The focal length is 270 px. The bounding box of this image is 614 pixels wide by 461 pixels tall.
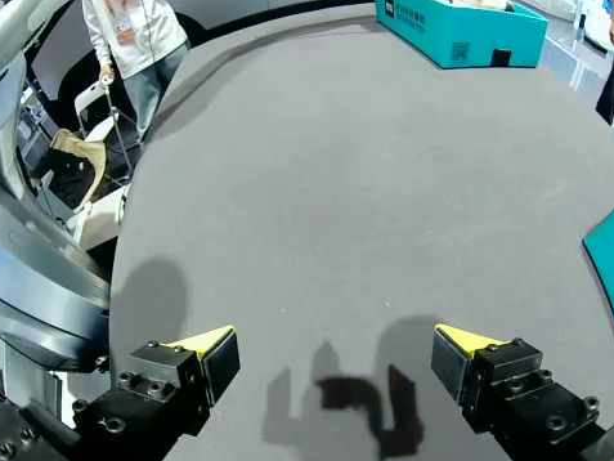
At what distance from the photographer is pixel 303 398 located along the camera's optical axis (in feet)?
0.68

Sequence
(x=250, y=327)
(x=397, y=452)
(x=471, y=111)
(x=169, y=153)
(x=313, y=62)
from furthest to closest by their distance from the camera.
(x=313, y=62), (x=169, y=153), (x=471, y=111), (x=250, y=327), (x=397, y=452)

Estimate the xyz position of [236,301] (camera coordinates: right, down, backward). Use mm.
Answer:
(-74, 73, -269)

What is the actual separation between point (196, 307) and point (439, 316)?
0.25 metres

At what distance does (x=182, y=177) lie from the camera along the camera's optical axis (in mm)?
390

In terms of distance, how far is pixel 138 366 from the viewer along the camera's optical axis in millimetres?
69

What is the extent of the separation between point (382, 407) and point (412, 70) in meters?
0.53

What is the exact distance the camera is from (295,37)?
60.9cm

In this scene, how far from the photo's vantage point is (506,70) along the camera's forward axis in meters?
0.39

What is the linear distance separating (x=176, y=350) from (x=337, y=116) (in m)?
0.38

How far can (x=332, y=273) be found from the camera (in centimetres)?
26.2

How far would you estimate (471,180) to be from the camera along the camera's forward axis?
0.916ft

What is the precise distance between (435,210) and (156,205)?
38.5 cm

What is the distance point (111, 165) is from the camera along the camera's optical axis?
189.2 cm

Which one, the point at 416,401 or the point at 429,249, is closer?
the point at 416,401

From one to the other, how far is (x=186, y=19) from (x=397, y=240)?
2617 mm

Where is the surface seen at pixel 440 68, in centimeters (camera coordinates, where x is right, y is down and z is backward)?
(25.0, -31.6, -41.4)

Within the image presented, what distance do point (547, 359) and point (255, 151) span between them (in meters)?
0.44

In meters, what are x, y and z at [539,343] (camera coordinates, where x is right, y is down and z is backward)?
(0.220, 0.110, -0.173)

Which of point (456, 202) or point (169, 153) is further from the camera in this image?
point (169, 153)

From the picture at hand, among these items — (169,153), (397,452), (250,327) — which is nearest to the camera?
(397,452)

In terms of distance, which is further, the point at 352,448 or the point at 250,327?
the point at 250,327

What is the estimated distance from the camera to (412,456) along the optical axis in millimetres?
159
